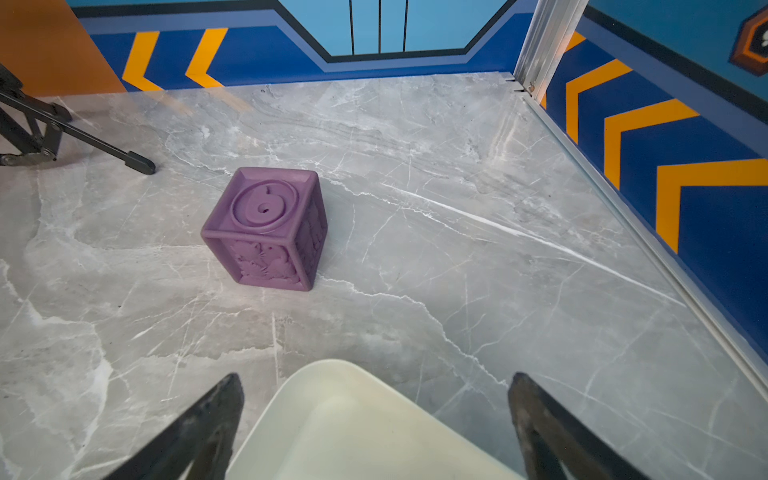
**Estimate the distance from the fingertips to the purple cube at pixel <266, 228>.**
10.2 centimetres

